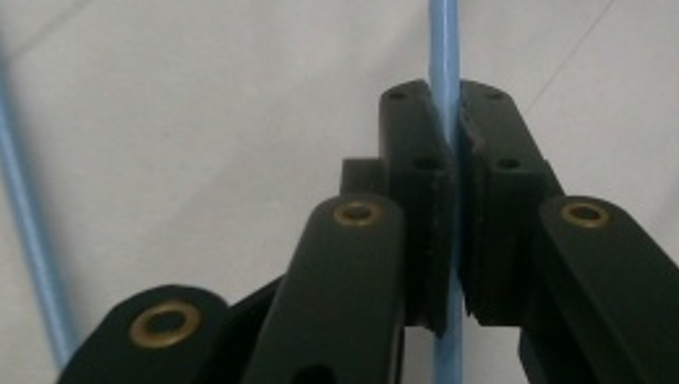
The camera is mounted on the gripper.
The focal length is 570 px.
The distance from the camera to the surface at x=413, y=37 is fourteen centimetres.
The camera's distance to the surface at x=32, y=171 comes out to twelve centimetres.
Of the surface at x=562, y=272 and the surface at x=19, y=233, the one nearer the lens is the surface at x=562, y=272.
